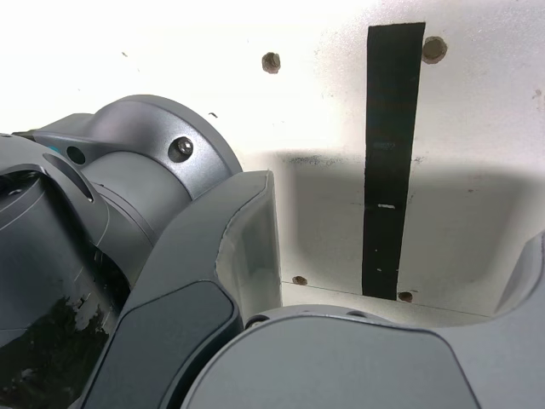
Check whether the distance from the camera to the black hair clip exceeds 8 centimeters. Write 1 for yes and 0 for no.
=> no black hair clip in this image
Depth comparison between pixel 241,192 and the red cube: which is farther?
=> red cube not visible
